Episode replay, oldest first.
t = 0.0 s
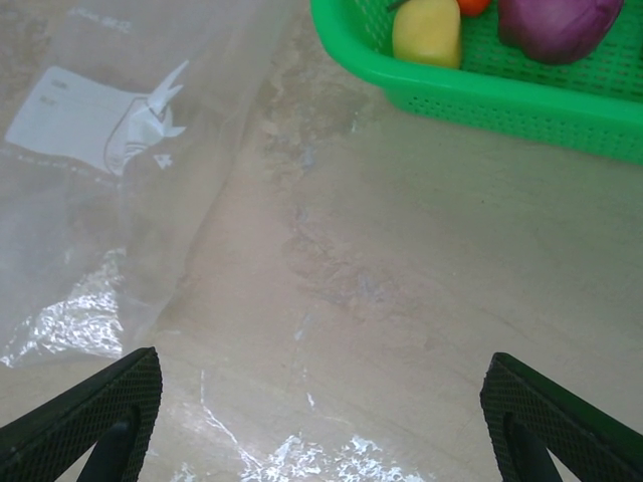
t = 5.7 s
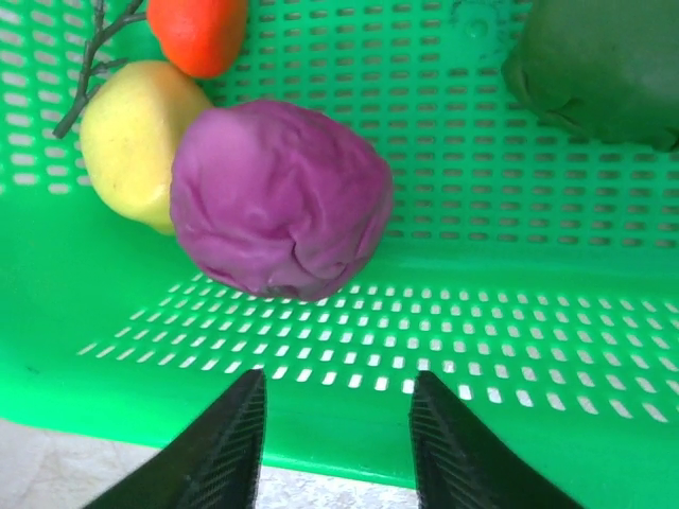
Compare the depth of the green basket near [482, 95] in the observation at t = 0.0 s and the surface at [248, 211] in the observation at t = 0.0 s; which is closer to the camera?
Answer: the green basket near [482, 95] in the observation at t = 0.0 s
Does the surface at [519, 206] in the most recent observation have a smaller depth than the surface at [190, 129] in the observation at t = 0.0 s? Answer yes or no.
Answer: yes
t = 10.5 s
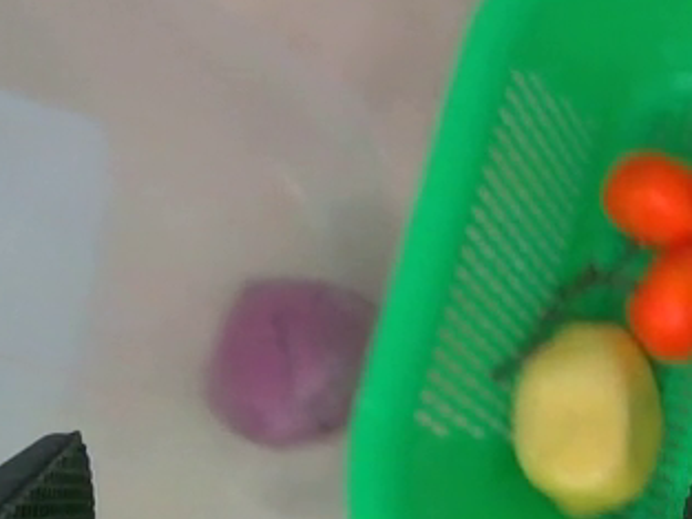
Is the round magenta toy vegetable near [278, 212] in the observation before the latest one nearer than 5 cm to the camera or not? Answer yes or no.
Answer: no
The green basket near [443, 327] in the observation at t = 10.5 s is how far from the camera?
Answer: 30.0 cm
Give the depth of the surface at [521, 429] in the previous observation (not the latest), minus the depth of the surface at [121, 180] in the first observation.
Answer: -22.5 cm
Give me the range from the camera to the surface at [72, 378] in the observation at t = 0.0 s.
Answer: 30.7 cm
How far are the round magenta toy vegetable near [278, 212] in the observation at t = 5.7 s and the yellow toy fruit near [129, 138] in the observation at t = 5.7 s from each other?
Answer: 7.7 cm
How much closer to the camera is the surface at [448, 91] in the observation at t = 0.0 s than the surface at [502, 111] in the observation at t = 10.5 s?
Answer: 10.4 cm
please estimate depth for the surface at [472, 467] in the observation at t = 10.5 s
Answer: 32.2 cm
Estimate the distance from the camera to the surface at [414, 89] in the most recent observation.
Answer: 41.3 cm
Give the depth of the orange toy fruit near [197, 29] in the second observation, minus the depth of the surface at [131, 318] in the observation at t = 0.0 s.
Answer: -15.4 cm
